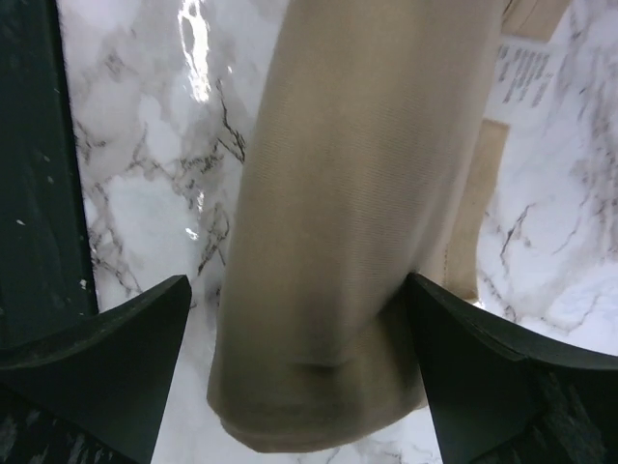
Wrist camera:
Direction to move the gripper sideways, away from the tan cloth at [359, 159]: left.
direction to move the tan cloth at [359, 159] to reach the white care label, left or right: right
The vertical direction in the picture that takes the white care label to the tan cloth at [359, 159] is down.
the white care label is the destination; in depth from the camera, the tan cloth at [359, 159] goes farther
